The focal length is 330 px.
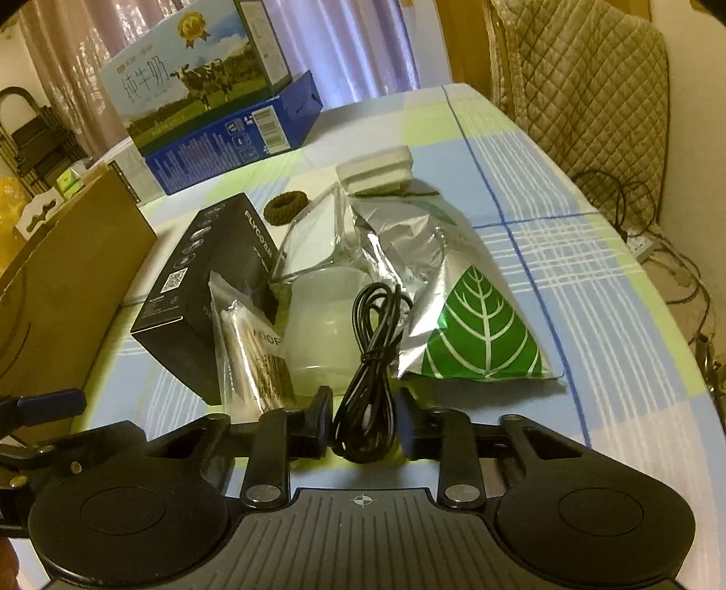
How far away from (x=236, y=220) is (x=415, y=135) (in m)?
0.289

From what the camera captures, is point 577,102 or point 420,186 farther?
point 577,102

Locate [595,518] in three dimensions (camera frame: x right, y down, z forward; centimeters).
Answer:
(4.2, 3.7, 4.2)

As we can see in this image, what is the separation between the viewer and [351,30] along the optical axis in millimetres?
1005

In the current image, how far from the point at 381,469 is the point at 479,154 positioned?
12.67 inches

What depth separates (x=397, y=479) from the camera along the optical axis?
5.87 inches

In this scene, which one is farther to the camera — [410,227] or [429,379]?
[410,227]

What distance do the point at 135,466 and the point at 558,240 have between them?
0.270m

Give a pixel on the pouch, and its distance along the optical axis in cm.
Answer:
[453,290], 16.4 cm

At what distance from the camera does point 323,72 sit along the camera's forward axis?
1.168 m

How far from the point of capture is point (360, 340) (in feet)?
0.552

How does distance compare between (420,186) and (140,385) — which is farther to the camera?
(420,186)

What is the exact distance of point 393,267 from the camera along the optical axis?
21.2 cm

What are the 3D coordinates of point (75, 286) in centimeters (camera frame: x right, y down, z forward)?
(-30.7, -2.9, 26.6)

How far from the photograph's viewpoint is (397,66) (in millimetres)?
1114

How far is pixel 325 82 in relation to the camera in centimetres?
120.7

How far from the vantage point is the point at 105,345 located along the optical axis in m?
0.297

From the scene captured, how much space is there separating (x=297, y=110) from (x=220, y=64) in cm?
15.1
